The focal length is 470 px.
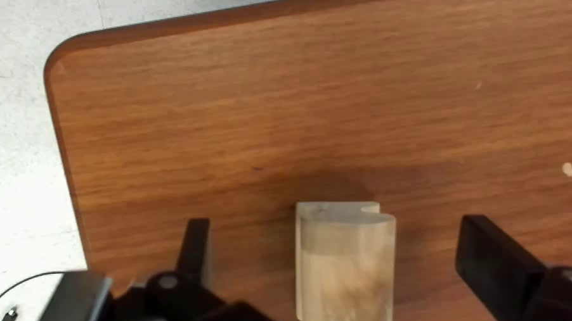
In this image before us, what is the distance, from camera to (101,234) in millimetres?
177

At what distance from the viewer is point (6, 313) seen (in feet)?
3.122

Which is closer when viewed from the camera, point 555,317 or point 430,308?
point 555,317

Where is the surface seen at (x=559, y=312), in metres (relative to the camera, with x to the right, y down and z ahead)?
(0.057, 0.032, 0.099)

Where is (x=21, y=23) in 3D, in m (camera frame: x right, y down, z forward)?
(-0.499, -0.260, 0.864)

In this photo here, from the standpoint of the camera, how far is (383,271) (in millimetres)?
151

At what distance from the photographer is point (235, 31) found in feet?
0.548

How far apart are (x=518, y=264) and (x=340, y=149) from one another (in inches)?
2.79

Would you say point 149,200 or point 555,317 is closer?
point 555,317

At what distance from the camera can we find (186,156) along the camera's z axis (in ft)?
0.570

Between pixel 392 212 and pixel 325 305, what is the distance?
0.049 meters

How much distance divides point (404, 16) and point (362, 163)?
0.054 metres

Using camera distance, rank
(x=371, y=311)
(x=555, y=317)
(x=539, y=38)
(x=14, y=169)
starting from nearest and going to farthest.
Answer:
(x=555, y=317) < (x=371, y=311) < (x=539, y=38) < (x=14, y=169)

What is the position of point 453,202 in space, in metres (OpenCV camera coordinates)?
(0.064, 0.016, 0.181)

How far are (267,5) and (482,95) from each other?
0.084m

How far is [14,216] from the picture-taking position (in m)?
0.919

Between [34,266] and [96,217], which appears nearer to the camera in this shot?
[96,217]

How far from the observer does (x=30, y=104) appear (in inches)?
34.94

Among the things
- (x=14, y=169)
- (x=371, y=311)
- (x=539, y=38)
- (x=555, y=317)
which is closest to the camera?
(x=555, y=317)

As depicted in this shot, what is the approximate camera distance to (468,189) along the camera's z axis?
181 millimetres

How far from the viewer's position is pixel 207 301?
0.102m

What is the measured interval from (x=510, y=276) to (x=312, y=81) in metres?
0.090

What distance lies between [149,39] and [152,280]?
0.093 meters
